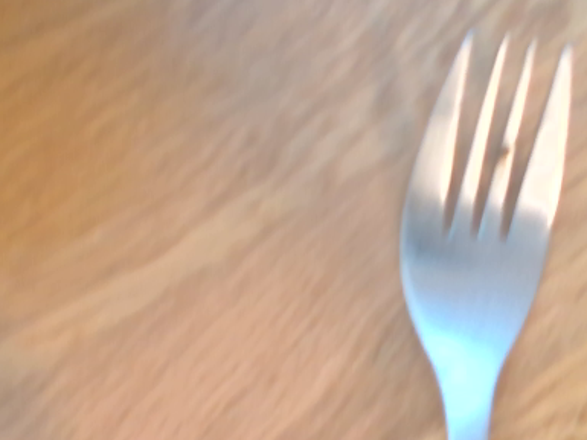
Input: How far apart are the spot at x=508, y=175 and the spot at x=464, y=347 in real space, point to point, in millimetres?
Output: 36 millimetres
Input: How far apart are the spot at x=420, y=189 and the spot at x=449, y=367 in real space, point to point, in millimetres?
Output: 36 millimetres
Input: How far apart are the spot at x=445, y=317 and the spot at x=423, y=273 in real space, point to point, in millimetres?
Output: 10 millimetres
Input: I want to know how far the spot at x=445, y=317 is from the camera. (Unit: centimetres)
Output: 18 centimetres
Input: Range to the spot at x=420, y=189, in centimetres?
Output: 19 centimetres
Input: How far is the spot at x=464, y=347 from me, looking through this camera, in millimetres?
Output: 184 millimetres
